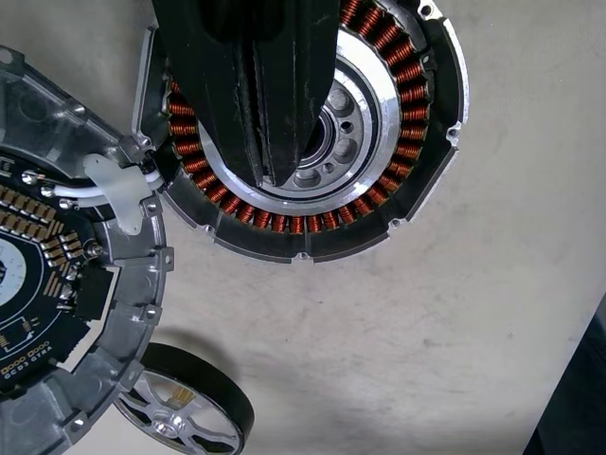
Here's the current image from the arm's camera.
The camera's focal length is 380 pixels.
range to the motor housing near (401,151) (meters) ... 0.12
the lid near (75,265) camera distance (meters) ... 0.10
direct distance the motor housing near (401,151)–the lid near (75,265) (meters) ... 0.10
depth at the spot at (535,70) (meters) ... 0.12
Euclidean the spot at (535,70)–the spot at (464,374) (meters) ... 0.18
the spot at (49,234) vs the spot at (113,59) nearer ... spot at (49,234)
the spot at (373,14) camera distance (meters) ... 0.10
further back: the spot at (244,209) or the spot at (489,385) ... spot at (489,385)
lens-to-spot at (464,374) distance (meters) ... 0.23
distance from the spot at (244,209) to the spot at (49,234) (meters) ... 0.06
